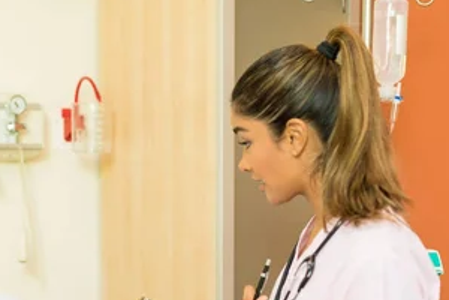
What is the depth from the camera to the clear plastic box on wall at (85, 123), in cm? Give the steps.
Edge pixels: (81, 76), (90, 159)
Physical size across the view ≈ 24.9 cm
Apparent size = √((90 − 81)² + (159 − 76)²) = 83 px
Focal length ≈ 830 px
Depth = focal length × physical size / apparent size = 830 × 24.9 / 83 = 249.0 cm
